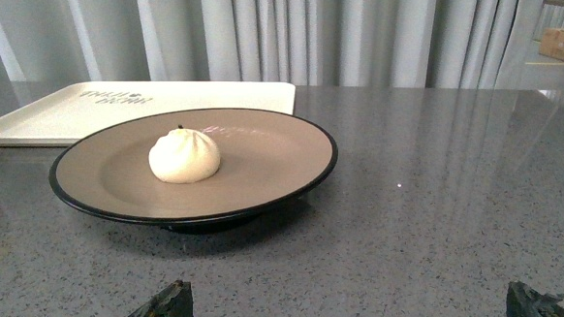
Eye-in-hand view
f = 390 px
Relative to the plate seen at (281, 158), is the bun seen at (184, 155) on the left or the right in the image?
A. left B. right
A.
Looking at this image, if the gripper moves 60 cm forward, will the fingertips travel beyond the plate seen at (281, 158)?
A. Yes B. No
A.
